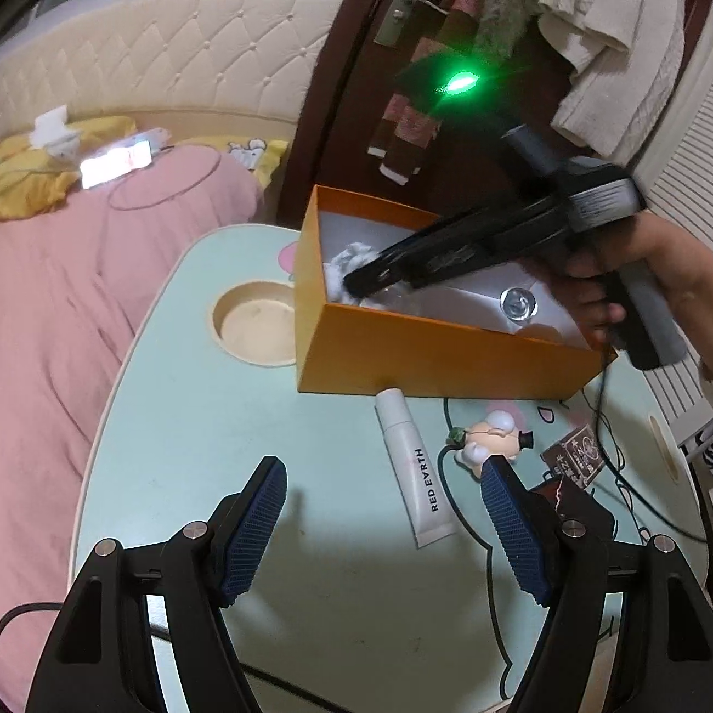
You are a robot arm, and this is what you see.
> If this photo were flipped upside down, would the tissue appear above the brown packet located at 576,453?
No.
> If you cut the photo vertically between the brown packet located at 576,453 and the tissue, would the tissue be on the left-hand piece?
Yes.
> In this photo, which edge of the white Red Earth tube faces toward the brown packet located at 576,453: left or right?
Right.
